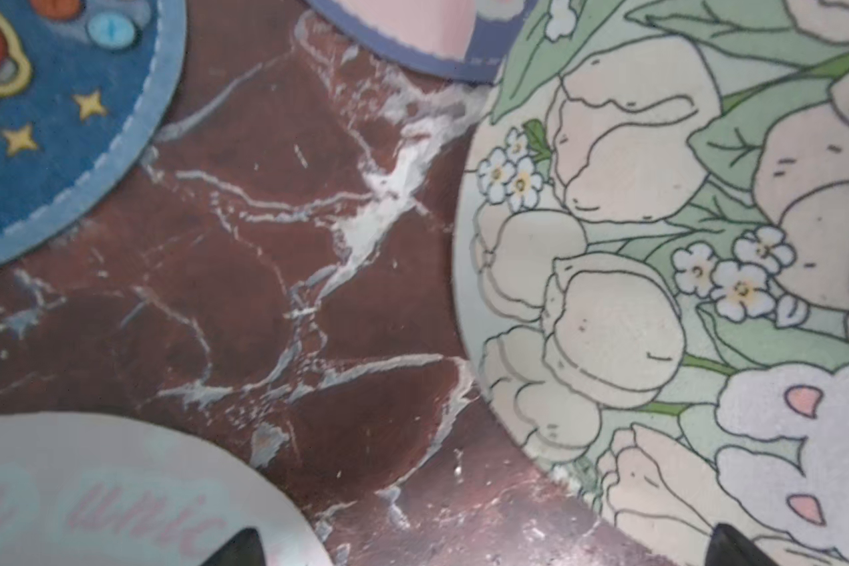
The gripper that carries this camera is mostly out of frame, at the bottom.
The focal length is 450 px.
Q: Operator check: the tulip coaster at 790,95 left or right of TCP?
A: right
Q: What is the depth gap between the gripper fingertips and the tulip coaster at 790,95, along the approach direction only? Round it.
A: roughly 2 inches
